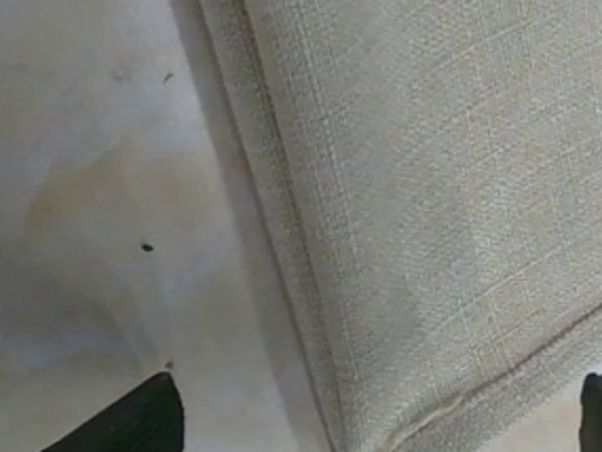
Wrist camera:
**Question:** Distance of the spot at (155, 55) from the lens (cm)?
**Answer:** It's about 14.1 centimeters away.

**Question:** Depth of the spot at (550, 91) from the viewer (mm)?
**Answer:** Roughly 173 millimeters.

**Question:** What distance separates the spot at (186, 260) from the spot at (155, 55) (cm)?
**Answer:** Estimated: 3.4 centimeters.

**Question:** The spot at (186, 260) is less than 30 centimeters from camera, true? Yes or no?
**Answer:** yes

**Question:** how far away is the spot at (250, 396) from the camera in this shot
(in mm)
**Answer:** It's roughly 168 millimeters from the lens.

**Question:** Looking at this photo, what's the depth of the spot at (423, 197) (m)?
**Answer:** Close to 0.169 meters.

